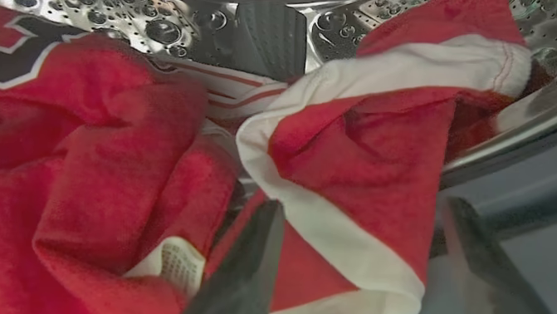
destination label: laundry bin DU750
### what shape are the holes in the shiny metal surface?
the holes are round.

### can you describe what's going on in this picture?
some red fabric items with white trim are lying inside a shiny metal drum with holes in it, which looks like the inside of a washer or dryer. two dark gripper fingers are reaching in from the bottom of the view.

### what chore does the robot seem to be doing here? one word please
laundry

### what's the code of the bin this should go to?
it should go to bin DU750.

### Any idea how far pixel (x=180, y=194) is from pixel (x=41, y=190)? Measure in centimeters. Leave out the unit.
4

